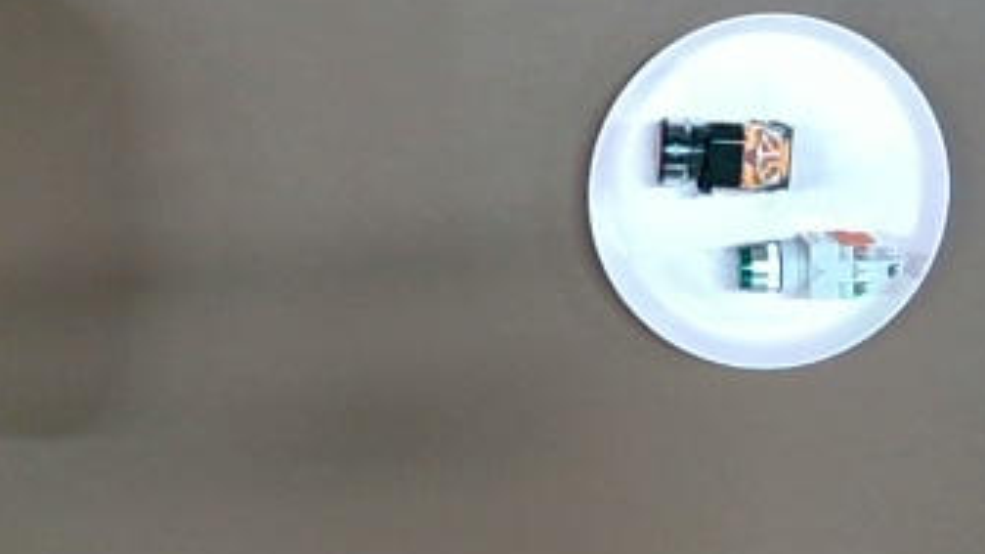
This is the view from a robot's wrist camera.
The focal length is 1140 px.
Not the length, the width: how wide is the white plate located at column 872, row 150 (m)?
0.185 m
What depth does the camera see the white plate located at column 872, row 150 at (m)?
0.591 m
